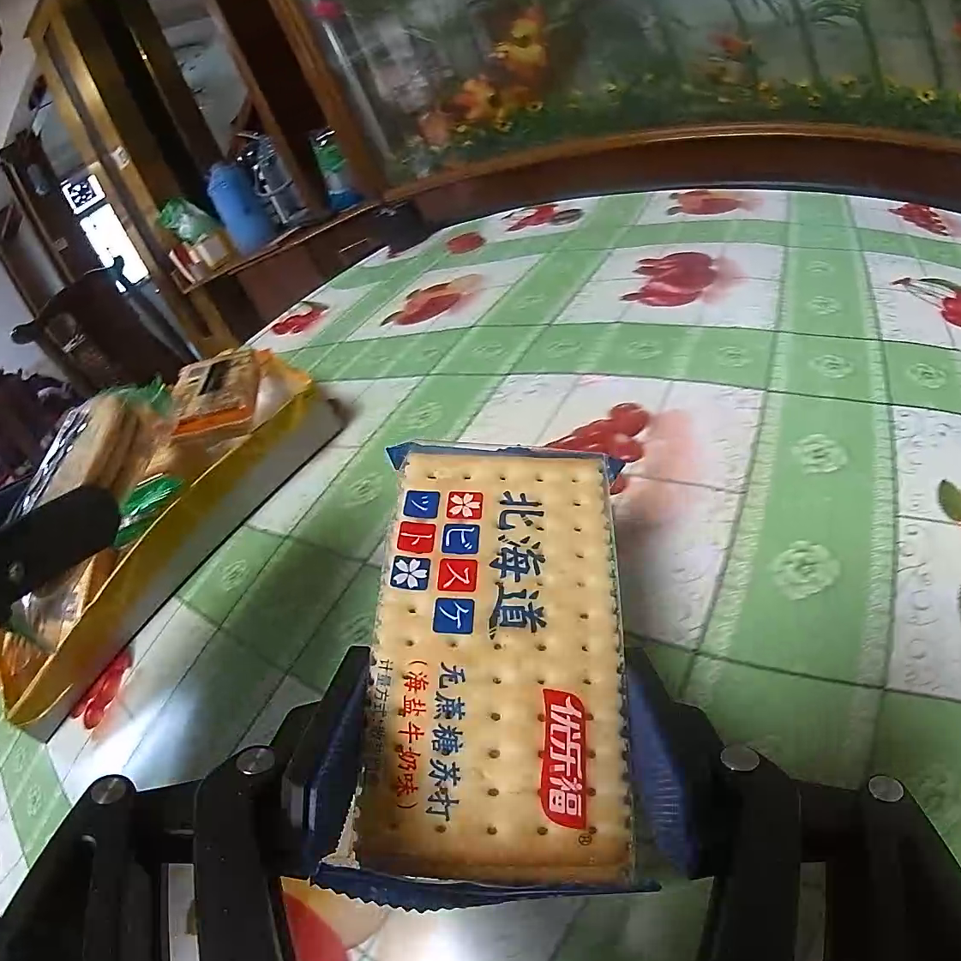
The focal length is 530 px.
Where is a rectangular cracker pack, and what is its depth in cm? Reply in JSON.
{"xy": [501, 660], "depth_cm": 11.0}
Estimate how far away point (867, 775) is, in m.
0.101
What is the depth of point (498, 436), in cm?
25.0
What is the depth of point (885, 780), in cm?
6.1
